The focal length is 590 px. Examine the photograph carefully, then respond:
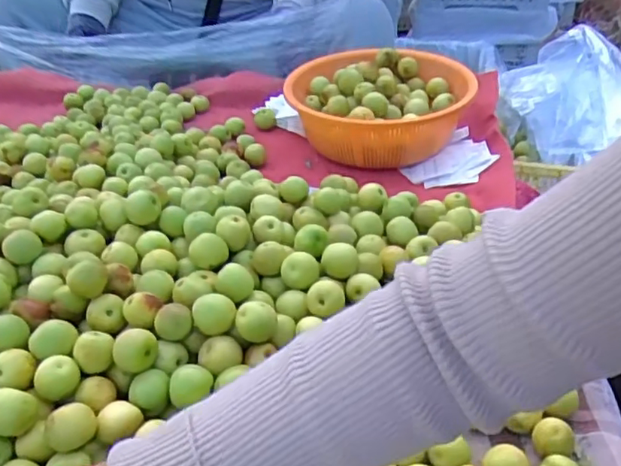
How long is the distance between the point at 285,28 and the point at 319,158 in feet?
1.093

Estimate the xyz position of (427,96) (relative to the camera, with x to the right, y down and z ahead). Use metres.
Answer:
(0.175, -0.205, 0.886)

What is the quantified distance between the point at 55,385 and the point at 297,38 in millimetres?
808

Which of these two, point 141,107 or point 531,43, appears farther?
point 531,43

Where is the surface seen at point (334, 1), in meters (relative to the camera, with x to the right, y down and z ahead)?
(0.043, -0.419, 1.069)

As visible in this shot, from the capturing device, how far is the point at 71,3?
4.891 ft

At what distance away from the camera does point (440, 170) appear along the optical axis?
0.793 m

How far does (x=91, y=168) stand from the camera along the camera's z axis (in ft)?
2.413

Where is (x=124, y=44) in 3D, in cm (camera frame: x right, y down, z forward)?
(-38.4, -38.9, 121.9)

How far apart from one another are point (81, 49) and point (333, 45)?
55.9cm

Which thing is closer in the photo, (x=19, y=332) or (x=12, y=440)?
(x=12, y=440)

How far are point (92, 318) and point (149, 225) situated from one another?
0.138m

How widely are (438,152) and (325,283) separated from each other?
0.407m

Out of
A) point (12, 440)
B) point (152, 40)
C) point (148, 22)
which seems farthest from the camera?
point (148, 22)

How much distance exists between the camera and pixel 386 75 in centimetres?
92.2

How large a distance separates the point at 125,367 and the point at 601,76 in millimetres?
1120

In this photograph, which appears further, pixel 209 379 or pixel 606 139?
pixel 606 139

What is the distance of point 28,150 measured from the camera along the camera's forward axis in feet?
2.835

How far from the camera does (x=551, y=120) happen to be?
123.0cm

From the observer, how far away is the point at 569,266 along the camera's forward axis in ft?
0.839

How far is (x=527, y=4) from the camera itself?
2.005m

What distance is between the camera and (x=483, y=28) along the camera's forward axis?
6.679 feet

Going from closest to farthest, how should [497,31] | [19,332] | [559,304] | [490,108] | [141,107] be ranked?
[559,304]
[19,332]
[490,108]
[141,107]
[497,31]
